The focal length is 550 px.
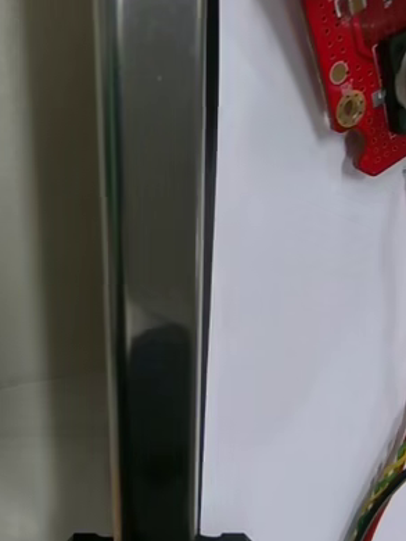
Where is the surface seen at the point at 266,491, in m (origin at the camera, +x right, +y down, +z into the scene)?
(0.015, 0.053, 0.132)

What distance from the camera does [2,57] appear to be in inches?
3.13

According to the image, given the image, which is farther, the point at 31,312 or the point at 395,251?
the point at 395,251

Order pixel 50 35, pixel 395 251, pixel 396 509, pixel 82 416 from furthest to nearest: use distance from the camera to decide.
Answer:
pixel 396 509 > pixel 395 251 > pixel 82 416 > pixel 50 35

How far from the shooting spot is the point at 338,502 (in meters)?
0.143

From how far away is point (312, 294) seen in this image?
119 mm

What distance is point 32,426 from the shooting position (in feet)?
0.328

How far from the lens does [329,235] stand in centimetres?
11.5

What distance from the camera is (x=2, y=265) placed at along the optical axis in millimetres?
89

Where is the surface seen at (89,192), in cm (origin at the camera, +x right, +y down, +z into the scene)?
(-1.9, -1.3, 9.1)

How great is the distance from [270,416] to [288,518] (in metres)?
0.033

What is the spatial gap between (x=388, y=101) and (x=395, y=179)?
1.7cm

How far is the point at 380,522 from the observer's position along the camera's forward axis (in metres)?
0.152

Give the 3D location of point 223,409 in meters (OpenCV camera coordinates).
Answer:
(0.004, 0.030, 0.119)

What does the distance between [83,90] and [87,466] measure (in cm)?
7.1

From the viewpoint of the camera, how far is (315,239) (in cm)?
11.4

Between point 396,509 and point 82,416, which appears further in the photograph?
point 396,509

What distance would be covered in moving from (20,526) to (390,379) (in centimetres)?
9.1

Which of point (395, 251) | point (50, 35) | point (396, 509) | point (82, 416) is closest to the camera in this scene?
point (50, 35)

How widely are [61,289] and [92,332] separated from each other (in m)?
0.010

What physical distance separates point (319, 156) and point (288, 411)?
0.057m

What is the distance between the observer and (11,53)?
3.15 inches

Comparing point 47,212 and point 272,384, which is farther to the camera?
point 272,384
